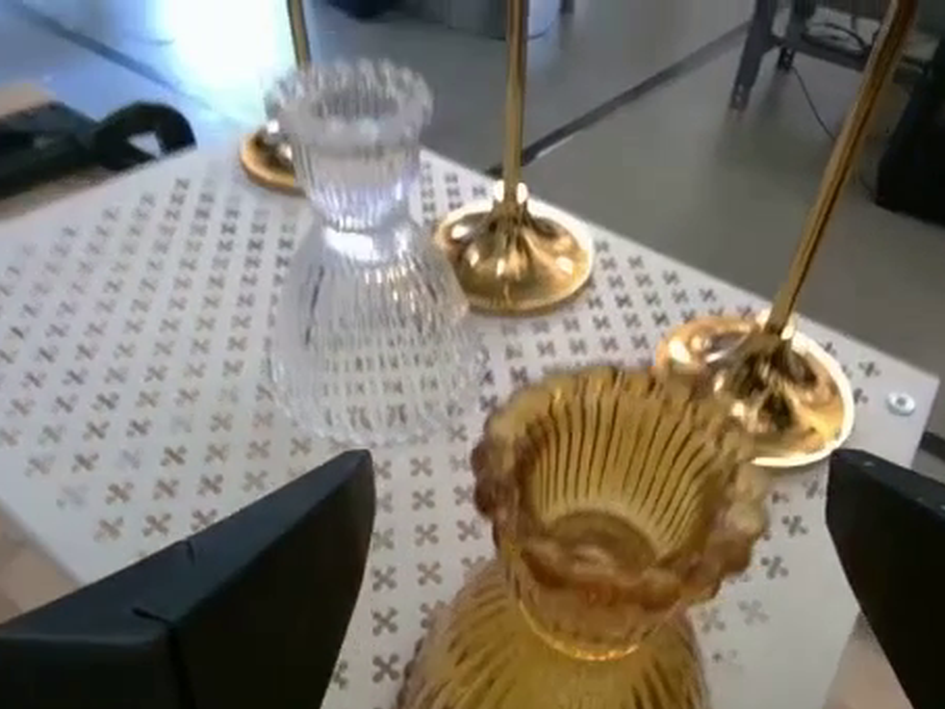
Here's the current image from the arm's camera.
Query: Does the brass candlestick at <756, 362> come before or after the image centre in a right-to-left scan?
[a] before
[b] after
Result: a
Query: If you covered the left half of this photo with your hand, would most of the brass candlestick at <756, 362> still be visible?
[a] no
[b] yes
Result: b
Query: If you stood in front of the camera facing into its lens, which hand would be on the side of the gold candle stick holder at <267, 154>: left or right?
[a] left
[b] right
Result: b
